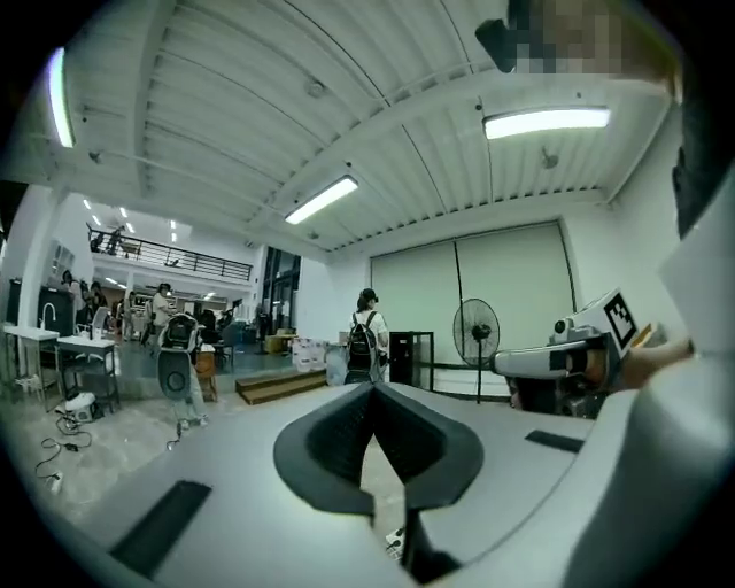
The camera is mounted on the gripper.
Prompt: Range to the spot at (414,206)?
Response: 2458 mm

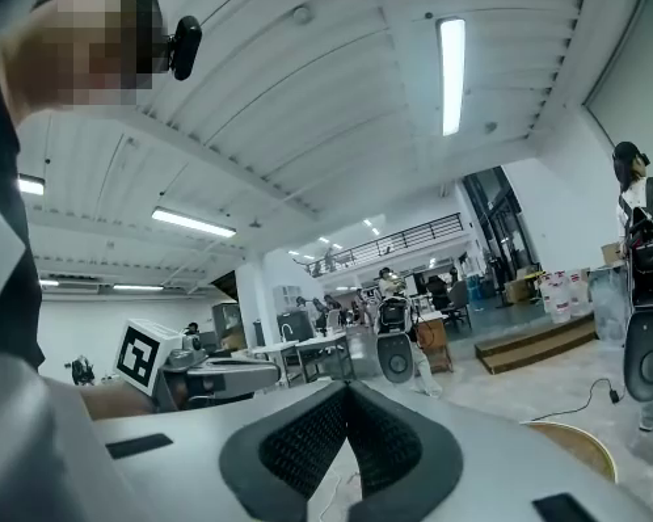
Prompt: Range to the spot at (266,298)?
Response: 3984 mm

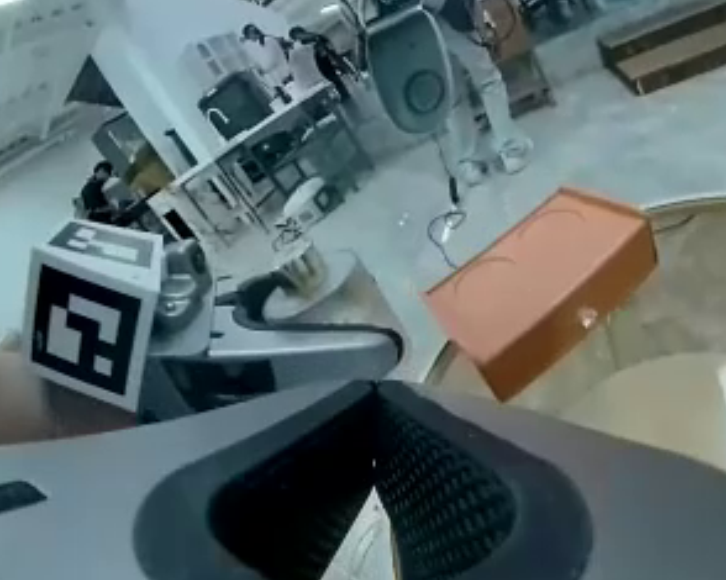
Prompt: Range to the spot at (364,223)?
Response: 2177 mm

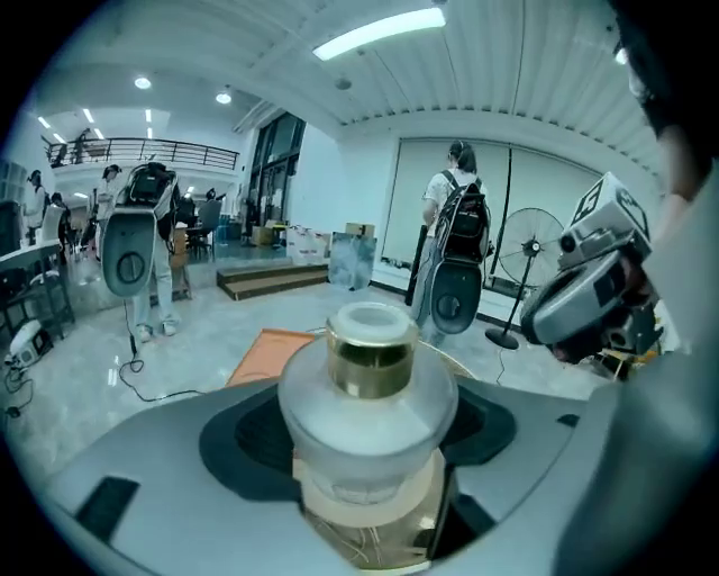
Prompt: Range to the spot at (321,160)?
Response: 3035 mm

